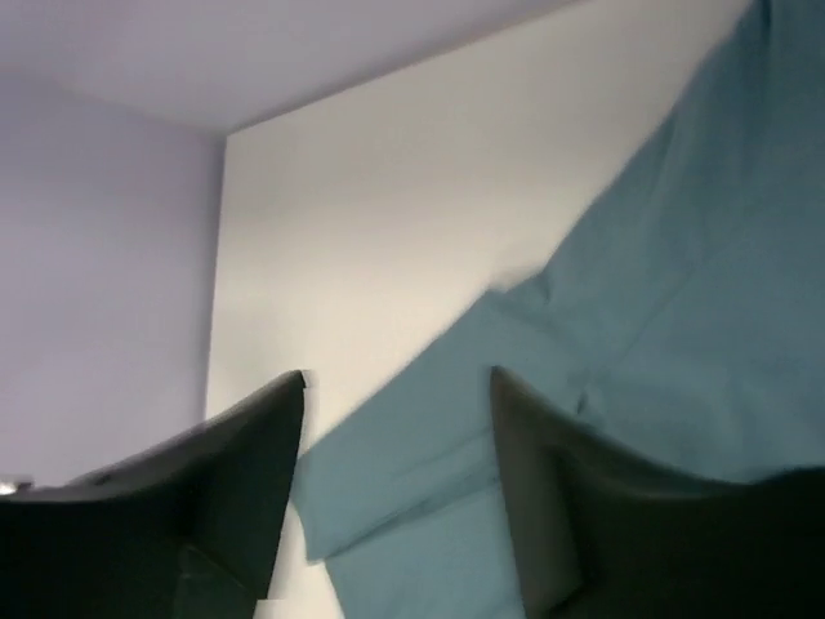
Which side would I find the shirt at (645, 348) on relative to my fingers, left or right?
Should be right.

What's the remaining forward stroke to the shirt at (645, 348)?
Approx. 0.109 m.

